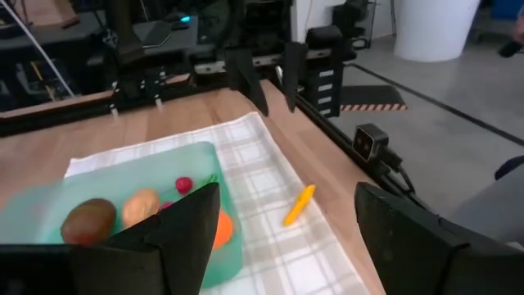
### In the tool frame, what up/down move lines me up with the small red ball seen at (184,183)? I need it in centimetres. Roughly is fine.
Down by 12 cm

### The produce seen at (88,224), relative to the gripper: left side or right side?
Left

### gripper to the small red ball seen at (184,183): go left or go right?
Left

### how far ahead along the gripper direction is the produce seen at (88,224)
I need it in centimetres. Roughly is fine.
16 cm

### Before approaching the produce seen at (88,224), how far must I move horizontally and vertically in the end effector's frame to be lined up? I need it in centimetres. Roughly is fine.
Left by 22 cm / down by 13 cm

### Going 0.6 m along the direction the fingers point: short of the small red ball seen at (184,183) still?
No

